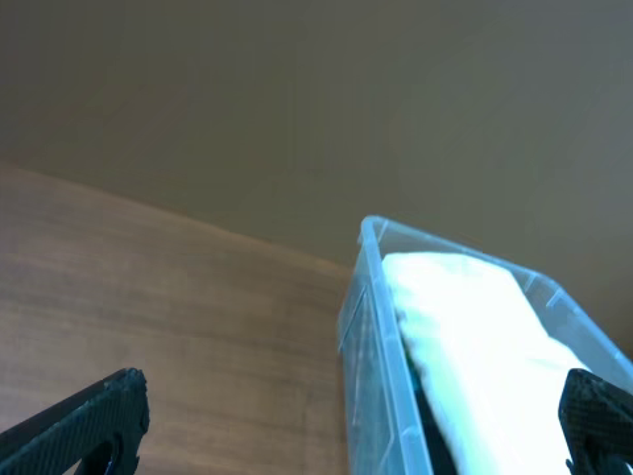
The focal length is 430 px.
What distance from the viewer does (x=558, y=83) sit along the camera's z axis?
54.7 cm

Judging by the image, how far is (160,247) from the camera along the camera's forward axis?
55.2 cm

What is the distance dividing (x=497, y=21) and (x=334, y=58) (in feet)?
0.689

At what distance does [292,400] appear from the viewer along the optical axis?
0.399m

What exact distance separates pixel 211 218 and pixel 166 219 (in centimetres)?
6.2

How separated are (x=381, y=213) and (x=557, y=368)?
350 mm

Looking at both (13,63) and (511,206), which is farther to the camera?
(511,206)

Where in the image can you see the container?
(376,345)

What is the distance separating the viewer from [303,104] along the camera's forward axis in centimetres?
57.0

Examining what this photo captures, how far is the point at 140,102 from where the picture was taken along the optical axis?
0.573 metres

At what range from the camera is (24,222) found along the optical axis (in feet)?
1.659

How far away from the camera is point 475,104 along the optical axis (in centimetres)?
56.4

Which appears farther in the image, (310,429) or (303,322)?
(303,322)

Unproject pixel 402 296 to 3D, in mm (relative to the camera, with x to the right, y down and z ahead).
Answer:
(84, 57, 410)

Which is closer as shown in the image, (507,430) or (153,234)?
(507,430)

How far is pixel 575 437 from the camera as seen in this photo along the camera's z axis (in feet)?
0.275

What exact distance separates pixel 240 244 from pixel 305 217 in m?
0.102

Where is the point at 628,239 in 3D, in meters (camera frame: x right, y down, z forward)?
(0.516, 0.003, 0.658)

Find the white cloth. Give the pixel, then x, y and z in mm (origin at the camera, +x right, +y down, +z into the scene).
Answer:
(488, 345), at (143, 89, 342)
